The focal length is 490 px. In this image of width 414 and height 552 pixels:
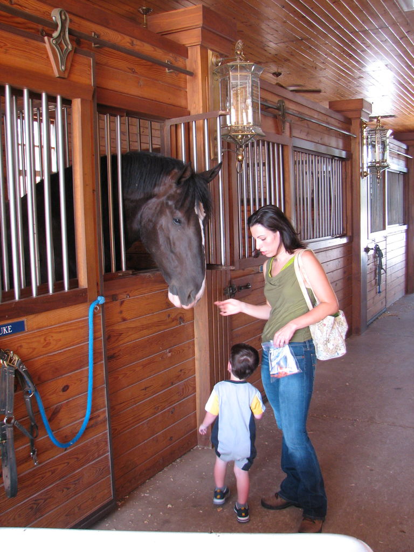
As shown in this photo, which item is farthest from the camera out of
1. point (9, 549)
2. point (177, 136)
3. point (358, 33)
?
point (358, 33)

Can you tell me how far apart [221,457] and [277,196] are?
7.15ft

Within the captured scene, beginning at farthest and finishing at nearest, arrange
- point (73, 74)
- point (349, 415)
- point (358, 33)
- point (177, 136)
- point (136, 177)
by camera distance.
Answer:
point (358, 33)
point (349, 415)
point (177, 136)
point (136, 177)
point (73, 74)

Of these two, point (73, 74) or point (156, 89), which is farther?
point (156, 89)

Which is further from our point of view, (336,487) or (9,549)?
(336,487)

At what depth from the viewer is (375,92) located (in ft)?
20.0

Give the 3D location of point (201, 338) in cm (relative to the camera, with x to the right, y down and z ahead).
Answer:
(-3, 35, 277)

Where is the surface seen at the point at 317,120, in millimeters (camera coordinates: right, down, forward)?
(964, -1353, 4281)

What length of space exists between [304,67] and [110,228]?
3.52 metres

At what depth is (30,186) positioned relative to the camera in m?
1.73

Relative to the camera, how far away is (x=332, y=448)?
2.77m

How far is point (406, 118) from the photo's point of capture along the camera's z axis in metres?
7.77

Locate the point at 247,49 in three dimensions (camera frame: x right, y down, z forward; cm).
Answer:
(35, -196, 427)

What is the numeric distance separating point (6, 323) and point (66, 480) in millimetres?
684

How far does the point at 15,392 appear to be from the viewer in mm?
1633

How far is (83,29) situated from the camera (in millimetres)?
1961

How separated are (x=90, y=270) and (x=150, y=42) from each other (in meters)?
1.21

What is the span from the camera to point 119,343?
7.31 ft

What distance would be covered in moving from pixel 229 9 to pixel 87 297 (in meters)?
2.37

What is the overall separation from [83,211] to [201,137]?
106 cm

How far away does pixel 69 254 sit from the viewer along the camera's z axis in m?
2.22

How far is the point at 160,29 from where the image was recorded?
2.65m
